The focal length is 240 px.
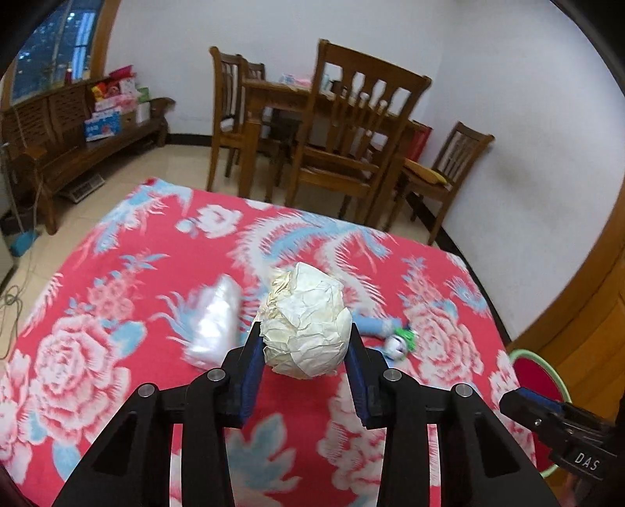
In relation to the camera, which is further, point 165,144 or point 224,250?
point 165,144

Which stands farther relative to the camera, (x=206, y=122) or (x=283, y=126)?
(x=206, y=122)

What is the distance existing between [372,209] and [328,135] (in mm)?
533

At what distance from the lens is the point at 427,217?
1.79 meters

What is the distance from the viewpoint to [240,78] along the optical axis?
116.8 centimetres

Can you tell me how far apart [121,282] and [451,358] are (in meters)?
0.34

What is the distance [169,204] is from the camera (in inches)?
11.40

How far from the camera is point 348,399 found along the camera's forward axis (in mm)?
163

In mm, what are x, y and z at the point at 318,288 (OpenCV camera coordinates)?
(5, 9, 101)

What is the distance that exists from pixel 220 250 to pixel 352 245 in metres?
0.17

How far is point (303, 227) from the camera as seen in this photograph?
1.058 ft

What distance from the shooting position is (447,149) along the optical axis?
4.598ft

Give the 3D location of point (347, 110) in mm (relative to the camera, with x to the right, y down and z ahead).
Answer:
(146, -569, 737)

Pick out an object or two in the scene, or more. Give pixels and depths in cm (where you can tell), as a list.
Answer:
- red floral tabletop [117, 280]: 18.2 cm
- clear plastic bag [215, 324]

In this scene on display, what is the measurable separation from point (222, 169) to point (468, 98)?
6.782 feet

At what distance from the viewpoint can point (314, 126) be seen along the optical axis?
853mm

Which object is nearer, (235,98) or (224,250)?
(224,250)

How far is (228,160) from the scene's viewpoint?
5.190ft
